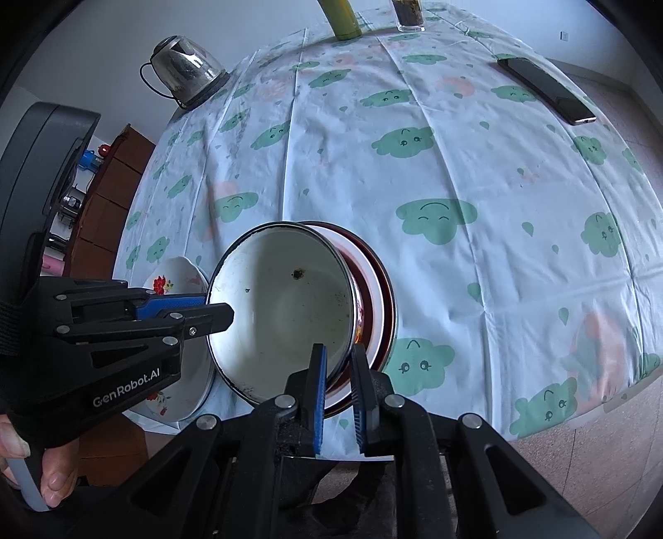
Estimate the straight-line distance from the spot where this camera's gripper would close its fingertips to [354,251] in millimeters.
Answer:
58

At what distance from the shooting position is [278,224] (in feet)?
0.49

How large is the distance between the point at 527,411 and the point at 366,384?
6.01 inches

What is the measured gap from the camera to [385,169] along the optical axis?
0.743ft

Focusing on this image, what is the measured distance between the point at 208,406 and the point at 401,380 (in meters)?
0.20

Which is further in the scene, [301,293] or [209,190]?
[209,190]

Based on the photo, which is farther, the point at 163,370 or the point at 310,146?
the point at 310,146

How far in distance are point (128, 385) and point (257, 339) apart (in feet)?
0.37

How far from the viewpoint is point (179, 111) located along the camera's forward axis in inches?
22.32

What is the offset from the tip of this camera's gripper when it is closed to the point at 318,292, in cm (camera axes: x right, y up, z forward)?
(-1.2, 3.2, 4.4)

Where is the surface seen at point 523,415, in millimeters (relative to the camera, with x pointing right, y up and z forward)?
(141, -97, 132)

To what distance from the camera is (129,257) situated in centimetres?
39.1

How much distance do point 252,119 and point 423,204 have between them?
1.076 ft

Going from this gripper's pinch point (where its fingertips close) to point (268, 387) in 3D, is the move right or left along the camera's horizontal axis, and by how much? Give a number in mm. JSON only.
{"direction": "left", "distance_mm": 43}

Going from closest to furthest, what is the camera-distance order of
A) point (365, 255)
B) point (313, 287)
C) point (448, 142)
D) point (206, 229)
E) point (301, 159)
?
point (365, 255)
point (313, 287)
point (448, 142)
point (301, 159)
point (206, 229)

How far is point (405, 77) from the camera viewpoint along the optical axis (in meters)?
0.26

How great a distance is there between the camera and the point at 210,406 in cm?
22.3

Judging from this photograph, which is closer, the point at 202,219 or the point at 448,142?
the point at 448,142

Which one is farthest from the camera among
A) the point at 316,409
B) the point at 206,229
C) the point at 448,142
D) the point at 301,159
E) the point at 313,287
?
the point at 206,229

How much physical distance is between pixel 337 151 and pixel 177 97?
638 mm

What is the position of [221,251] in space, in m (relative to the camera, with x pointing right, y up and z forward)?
(-0.129, 0.038, 0.270)

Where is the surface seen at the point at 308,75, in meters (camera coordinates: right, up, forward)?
(-0.046, 0.370, 0.335)

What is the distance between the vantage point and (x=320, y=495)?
2.703ft

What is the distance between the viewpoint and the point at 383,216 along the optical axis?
8.44 inches

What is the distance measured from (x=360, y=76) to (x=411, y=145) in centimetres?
18.7

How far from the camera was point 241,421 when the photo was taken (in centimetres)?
7.1

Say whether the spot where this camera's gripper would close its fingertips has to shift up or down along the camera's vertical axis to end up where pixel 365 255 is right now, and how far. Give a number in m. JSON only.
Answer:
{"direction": "up", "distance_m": 0.054}
